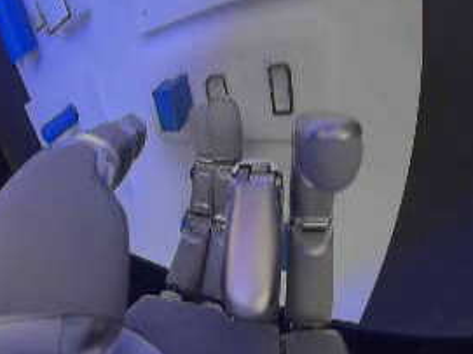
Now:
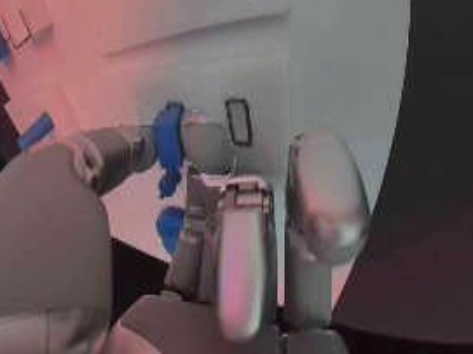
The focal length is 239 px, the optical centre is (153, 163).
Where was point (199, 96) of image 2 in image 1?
[240, 67]
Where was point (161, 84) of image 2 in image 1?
[202, 59]
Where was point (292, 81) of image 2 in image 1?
[327, 43]
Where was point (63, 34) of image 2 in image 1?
[102, 16]
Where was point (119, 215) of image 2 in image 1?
[137, 221]
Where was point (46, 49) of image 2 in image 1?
[80, 35]
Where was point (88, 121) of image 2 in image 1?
[115, 108]
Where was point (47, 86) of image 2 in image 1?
[76, 76]
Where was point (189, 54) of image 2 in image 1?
[232, 26]
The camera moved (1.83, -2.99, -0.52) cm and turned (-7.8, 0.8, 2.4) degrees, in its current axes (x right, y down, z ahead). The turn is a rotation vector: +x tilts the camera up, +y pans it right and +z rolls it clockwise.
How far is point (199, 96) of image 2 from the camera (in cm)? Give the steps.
In image 1: (240, 67)
Lens distortion: too large to triangulate
Estimated depth ≈ 11.1 cm
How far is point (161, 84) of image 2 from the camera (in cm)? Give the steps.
In image 1: (202, 59)
Lens distortion: too large to triangulate
Estimated depth ≈ 12.2 cm
